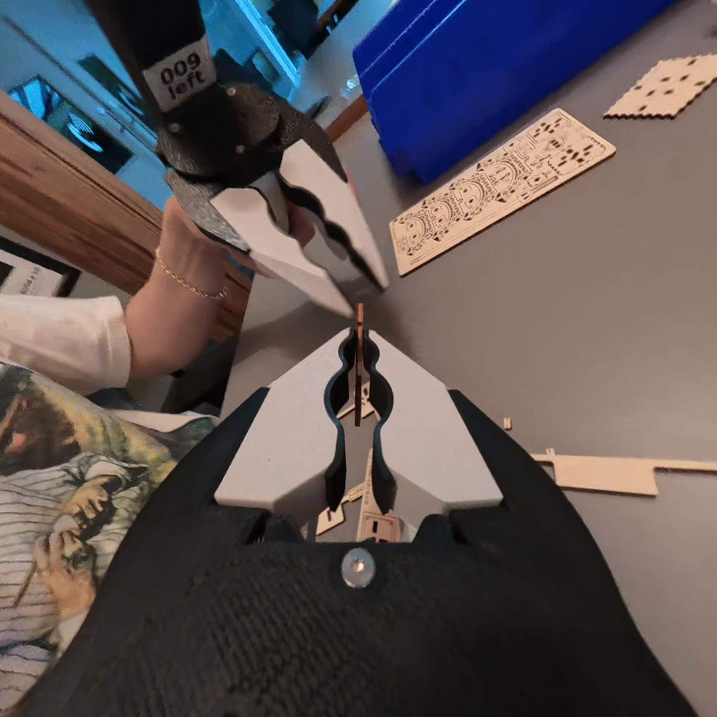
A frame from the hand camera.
If I'm looking through this camera, how far away is the surface at (235, 298)? (Unit: mm) Format: JSON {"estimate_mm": 915}
Is it the surface at (334, 96) or the surface at (621, 224) that's farther from the camera? Format: JSON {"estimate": "surface at (334, 96)"}
Give the 3D distance separating the surface at (334, 96) and the surface at (441, 60). (Unit: mm) Format: JSON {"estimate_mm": 566}
I need to know which of the surface at (217, 446) and the surface at (441, 60) is farther from the camera. Format: JSON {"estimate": "surface at (441, 60)"}
Which is further off, the surface at (22, 544) or the surface at (152, 320)? Format: JSON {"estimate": "surface at (152, 320)"}
